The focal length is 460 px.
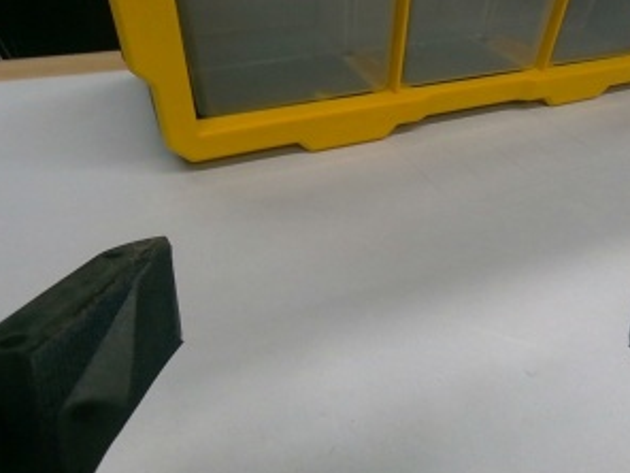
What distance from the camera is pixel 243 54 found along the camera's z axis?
0.780 feet

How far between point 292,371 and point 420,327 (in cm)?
5.3

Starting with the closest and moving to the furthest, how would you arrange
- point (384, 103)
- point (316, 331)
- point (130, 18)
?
point (316, 331)
point (130, 18)
point (384, 103)

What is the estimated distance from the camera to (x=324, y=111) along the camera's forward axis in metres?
0.263

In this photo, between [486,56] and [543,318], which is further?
[486,56]

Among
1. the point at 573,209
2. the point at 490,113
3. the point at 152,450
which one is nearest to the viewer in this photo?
the point at 152,450

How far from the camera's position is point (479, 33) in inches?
11.10

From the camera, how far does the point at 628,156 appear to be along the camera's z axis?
27.8 cm

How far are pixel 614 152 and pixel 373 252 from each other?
7.51 inches

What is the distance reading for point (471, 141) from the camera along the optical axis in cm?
28.9

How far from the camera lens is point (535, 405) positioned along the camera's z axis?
153 mm

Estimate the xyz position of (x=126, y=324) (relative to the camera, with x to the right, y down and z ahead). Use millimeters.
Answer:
(-30, 14, 77)

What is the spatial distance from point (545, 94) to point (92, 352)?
34.1 centimetres

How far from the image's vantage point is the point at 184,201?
239 millimetres

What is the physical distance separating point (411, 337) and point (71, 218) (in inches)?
6.60

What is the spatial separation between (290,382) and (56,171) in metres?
0.183

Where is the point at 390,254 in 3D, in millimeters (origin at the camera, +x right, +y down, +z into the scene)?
(35, 8, 210)

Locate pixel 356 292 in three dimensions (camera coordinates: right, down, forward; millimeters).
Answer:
(18, 24, 193)

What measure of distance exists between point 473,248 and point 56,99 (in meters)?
0.288

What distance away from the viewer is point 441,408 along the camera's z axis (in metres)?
0.154

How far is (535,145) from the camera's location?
0.286m

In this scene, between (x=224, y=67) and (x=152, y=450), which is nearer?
(x=152, y=450)

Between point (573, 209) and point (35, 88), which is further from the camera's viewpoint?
point (35, 88)
